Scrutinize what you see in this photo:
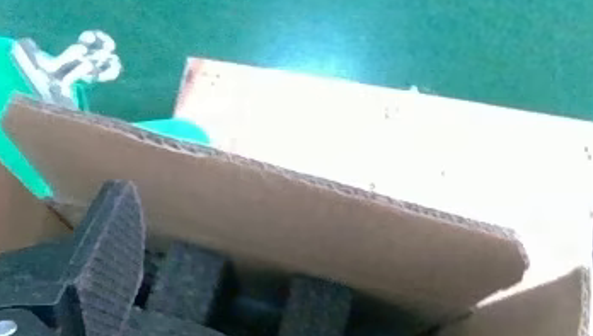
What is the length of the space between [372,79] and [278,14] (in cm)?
8.0

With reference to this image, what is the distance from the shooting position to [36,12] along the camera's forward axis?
1.696 ft

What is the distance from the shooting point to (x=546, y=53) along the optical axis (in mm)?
519

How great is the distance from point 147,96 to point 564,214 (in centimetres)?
28.9

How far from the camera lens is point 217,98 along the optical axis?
0.493 meters

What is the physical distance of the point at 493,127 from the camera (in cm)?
49.7

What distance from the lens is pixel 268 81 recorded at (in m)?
0.496

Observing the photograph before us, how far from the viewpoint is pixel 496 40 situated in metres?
0.521

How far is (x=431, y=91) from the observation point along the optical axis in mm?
511

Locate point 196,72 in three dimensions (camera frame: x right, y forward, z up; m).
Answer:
(-0.066, 0.498, 0.064)

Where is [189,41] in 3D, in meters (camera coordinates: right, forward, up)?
(-0.073, 0.515, 0.087)

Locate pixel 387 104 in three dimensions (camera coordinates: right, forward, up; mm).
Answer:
(61, 497, 42)

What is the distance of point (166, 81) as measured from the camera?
20.00 inches

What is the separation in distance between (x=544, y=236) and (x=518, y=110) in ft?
0.295

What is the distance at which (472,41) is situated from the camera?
1.707ft
